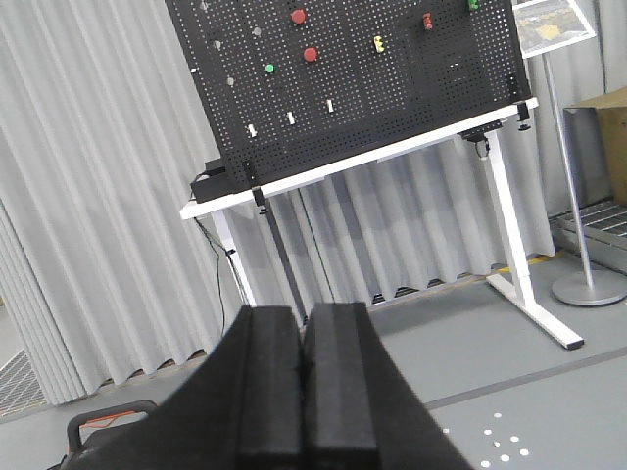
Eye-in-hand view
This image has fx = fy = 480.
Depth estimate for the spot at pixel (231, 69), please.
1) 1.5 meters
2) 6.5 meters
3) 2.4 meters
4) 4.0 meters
1) 1.5 meters
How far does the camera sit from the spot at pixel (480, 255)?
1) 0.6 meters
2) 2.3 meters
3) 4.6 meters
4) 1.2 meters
2) 2.3 meters
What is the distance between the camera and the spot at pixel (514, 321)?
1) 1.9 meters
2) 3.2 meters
1) 1.9 meters
